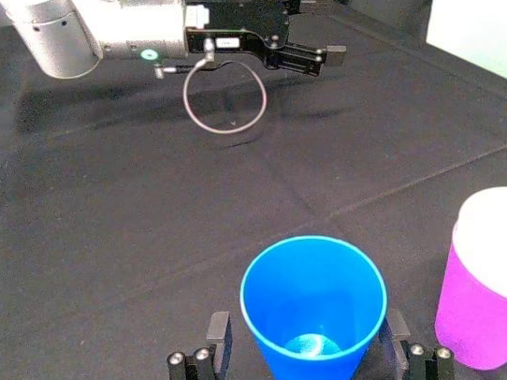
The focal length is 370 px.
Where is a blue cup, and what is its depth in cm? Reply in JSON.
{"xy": [312, 298], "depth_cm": 21.0}
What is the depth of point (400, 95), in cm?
45.7
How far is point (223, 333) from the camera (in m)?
0.164
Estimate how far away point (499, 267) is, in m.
0.162
